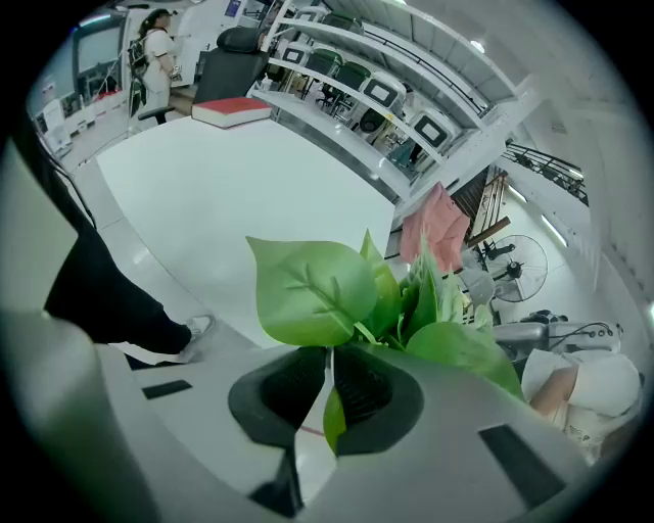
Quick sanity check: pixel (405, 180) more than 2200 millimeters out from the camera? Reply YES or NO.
NO
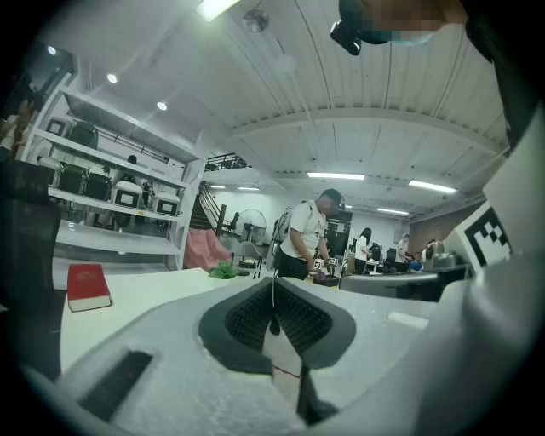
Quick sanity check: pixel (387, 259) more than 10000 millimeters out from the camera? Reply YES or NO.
NO
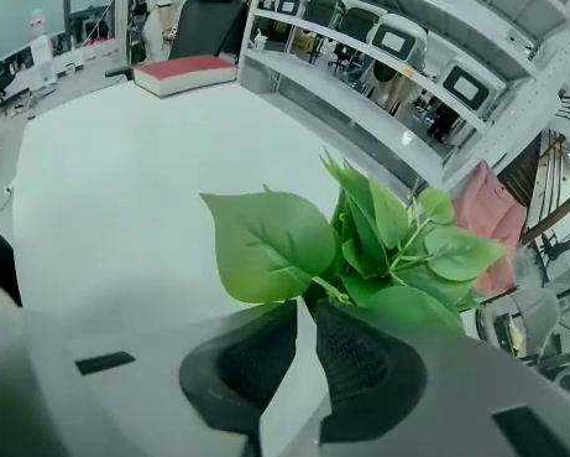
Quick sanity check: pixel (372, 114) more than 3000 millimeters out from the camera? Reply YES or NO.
NO
